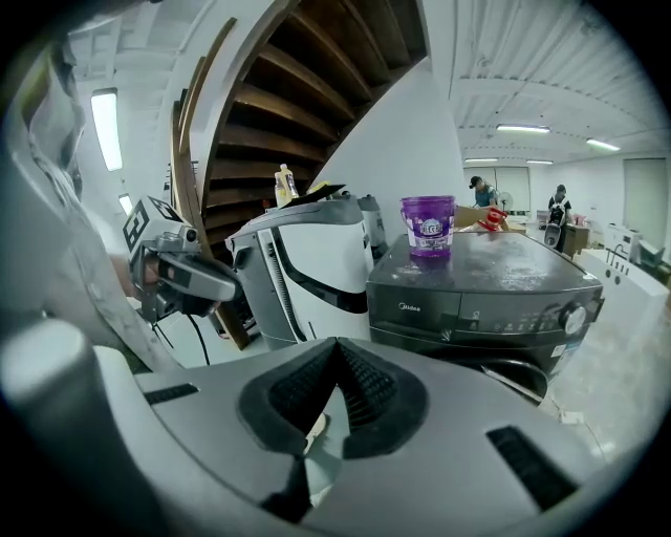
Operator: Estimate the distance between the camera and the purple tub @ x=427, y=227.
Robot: 417 mm
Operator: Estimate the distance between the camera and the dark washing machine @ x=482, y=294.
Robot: 236 mm
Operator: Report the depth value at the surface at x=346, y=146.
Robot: 1524 mm
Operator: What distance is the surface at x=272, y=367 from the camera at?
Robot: 62 mm
